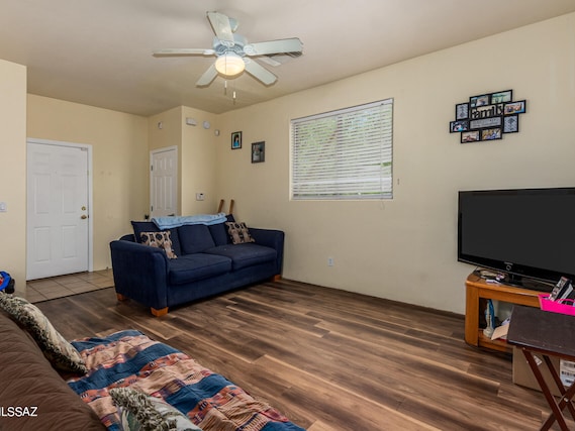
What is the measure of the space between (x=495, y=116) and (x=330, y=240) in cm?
217

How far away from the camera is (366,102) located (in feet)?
12.5

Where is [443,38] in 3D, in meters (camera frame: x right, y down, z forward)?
(1.45, -1.65, 3.05)

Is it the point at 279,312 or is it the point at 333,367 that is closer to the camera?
the point at 333,367

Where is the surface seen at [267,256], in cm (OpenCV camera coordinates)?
(-28, 56, 432)

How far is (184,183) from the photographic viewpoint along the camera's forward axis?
16.6 ft

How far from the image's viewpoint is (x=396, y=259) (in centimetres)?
363

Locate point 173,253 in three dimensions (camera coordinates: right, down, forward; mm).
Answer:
(-1378, 463, 3797)

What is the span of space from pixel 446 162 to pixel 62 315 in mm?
4178

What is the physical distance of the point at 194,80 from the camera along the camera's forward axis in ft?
13.0

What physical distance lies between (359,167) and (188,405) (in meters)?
3.35

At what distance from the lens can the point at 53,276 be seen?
15.5 ft

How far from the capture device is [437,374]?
216 centimetres

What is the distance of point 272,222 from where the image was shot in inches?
190

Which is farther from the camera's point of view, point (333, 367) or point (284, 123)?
point (284, 123)

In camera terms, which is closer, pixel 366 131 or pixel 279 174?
pixel 366 131

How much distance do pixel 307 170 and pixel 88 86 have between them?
3.11m

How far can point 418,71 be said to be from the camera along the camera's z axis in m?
3.43

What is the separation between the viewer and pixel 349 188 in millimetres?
4066

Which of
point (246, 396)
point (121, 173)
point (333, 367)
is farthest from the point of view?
point (121, 173)

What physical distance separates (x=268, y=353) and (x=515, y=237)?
2.16 meters

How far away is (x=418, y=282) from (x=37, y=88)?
17.7 ft

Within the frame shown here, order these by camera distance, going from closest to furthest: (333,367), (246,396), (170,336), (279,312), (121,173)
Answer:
(246,396), (333,367), (170,336), (279,312), (121,173)
